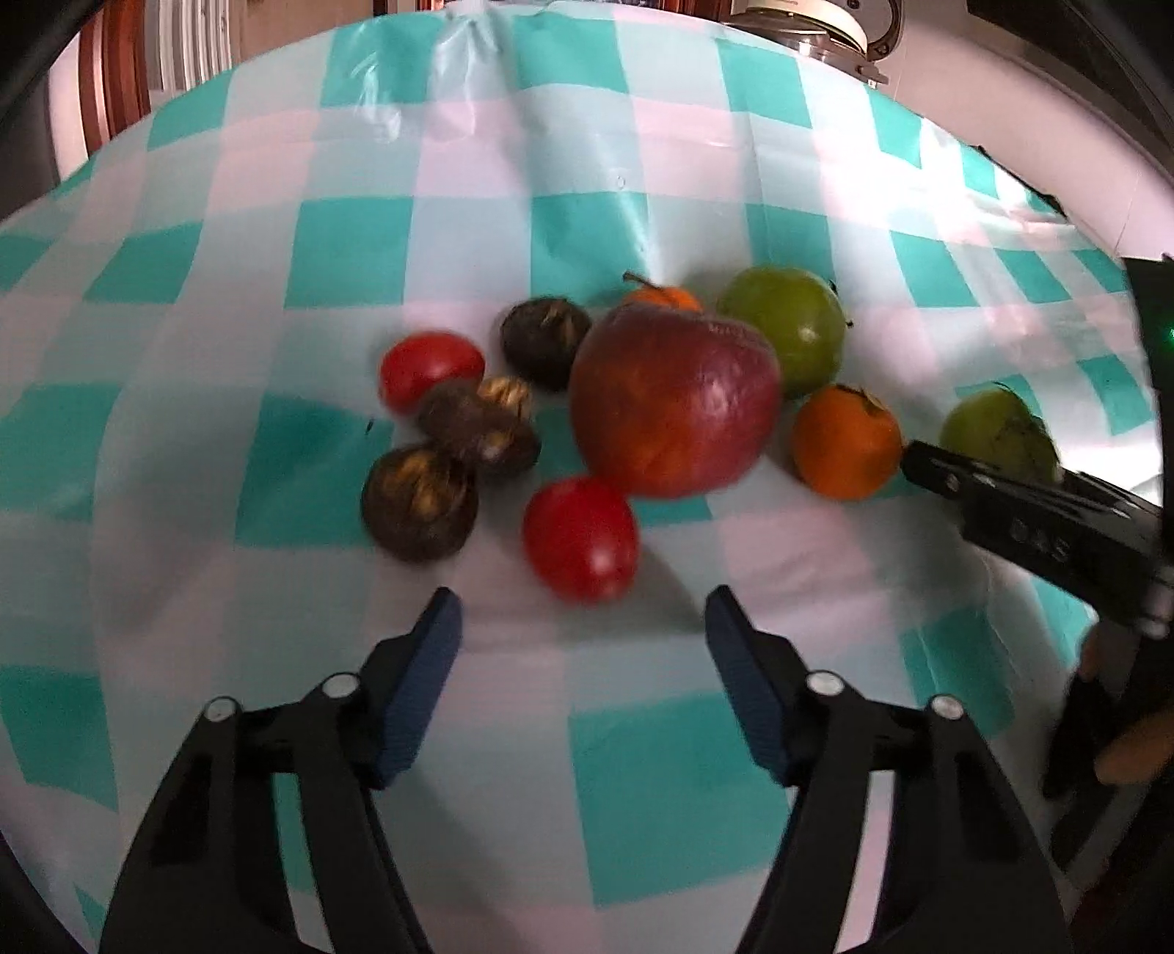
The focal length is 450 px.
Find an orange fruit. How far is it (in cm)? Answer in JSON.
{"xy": [845, 439], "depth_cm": 13.8}
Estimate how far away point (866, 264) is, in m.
0.20
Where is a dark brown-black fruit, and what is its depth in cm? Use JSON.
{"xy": [417, 505], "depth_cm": 12.3}
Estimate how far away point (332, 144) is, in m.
0.14
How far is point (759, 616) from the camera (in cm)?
13.0
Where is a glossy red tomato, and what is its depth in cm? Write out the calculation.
Location: (580, 538)
Endpoints: (568, 479), (595, 601)
Size in pixels = √((595 − 568)² + (601 − 479)²) = 125 px
Physical size ≈ 3.4 cm
Distance from the camera = focal length × physical size ÷ size in pixels = 450 × 3.4 ÷ 125 = 12.2 cm
